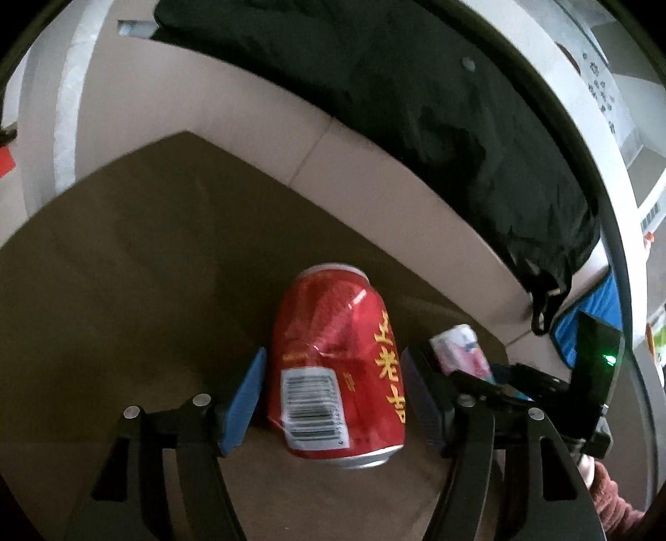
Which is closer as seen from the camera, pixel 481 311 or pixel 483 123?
pixel 483 123

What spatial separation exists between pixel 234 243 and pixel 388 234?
0.182 m

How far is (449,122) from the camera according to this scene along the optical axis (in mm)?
184

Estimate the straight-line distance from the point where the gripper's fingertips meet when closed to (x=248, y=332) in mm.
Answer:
55

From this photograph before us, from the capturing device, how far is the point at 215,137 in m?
0.250

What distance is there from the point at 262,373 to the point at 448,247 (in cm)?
26.3

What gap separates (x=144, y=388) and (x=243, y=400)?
61 millimetres

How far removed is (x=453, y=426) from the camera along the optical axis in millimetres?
66

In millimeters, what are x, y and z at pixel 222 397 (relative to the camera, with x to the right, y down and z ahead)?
(-39, 40, 76)

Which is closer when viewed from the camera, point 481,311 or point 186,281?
point 186,281

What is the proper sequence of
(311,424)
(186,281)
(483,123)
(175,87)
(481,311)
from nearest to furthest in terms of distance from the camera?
1. (311,424)
2. (186,281)
3. (483,123)
4. (175,87)
5. (481,311)

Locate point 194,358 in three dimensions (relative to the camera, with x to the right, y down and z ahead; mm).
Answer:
(-75, 41, 119)

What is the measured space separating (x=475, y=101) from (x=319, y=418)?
0.269 meters

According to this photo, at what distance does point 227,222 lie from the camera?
190mm

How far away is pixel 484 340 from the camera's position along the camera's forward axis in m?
0.333

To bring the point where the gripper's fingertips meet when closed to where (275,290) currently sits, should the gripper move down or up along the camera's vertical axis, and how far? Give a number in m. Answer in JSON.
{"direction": "up", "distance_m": 0.028}

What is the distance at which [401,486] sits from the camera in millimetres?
131

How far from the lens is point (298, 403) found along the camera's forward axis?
97mm

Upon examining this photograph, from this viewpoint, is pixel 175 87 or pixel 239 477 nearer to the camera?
pixel 239 477

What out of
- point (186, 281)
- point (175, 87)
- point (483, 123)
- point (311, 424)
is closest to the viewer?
point (311, 424)

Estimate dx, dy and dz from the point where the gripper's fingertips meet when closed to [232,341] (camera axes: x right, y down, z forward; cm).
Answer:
(-5.9, 0.0, 0.8)

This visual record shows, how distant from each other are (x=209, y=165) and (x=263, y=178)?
63 millimetres

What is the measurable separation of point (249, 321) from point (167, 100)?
31.7cm

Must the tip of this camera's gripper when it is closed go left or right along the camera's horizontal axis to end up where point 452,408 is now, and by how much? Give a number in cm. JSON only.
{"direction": "right", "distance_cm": 3.9}

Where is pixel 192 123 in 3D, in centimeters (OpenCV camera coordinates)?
(-17.7, -19.7, 23.9)

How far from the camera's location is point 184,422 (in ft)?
0.203

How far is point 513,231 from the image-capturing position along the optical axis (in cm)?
24.6
